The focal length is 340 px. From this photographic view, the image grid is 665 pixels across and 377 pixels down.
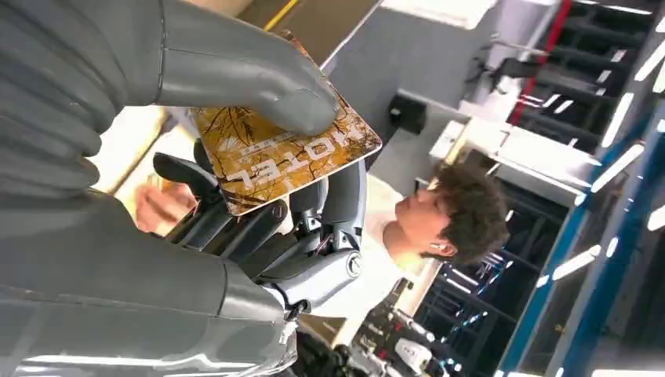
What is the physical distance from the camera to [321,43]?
0.36 meters

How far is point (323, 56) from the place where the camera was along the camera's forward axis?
1.116ft

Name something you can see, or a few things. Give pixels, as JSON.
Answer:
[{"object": "card", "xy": [279, 154]}]

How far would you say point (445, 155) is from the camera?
10.767 ft

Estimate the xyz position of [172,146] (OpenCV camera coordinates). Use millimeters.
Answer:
(-251, -69, 527)

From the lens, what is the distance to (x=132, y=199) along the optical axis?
19.83 inches

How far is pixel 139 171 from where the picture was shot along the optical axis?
494mm

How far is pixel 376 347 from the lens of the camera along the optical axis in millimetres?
4337

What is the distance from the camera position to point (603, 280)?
3.16 m

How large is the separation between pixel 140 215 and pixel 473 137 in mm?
3347

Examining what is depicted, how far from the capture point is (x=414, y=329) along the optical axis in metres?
4.36

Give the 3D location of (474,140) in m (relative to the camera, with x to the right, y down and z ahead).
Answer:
(1.414, -0.497, 3.371)
